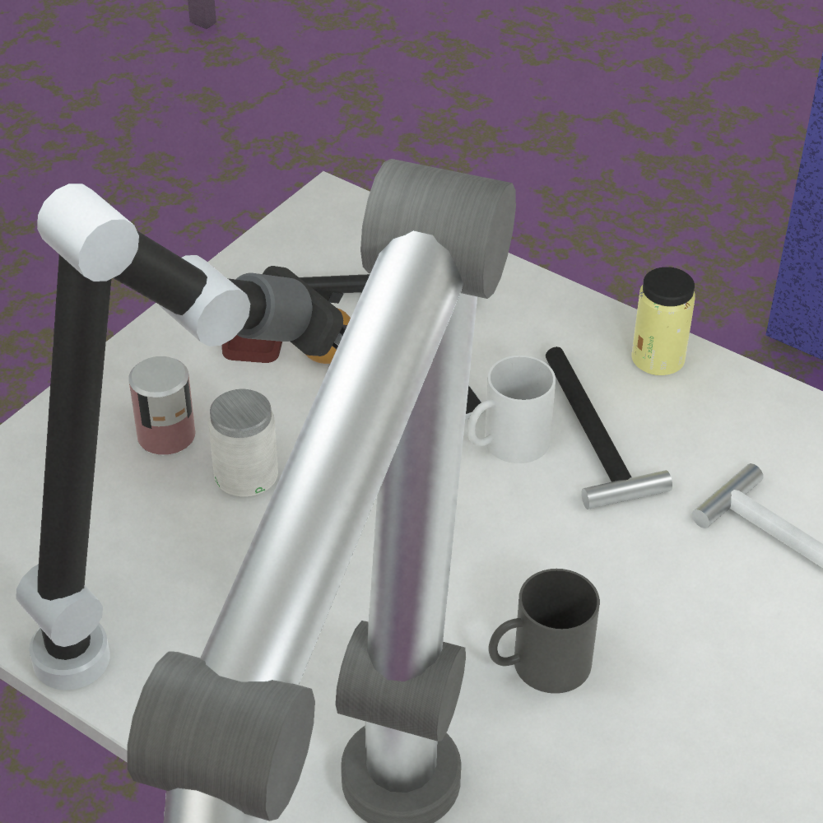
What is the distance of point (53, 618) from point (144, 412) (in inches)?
14.69

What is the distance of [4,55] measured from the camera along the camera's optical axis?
177.23 inches

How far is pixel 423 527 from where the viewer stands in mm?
1539

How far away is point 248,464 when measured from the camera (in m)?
2.063

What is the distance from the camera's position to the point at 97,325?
1.624 meters

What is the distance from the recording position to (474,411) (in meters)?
2.097

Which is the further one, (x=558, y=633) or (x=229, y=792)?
(x=558, y=633)

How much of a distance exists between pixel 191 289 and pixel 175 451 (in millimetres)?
528

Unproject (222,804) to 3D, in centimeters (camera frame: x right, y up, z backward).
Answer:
(-13.2, -27.4, -118.6)

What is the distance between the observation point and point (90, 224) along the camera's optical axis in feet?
5.066

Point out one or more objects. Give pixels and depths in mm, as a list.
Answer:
- jar (243, 443): 2037 mm

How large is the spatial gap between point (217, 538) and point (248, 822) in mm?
880

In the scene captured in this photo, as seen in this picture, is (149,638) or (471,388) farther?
(471,388)

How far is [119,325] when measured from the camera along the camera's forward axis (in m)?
3.729

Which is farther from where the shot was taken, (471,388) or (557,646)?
(471,388)

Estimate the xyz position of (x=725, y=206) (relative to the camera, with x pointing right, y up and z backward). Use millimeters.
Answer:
(747, 486, -4049)

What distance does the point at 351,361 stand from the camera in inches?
51.85

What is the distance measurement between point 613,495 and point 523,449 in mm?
130
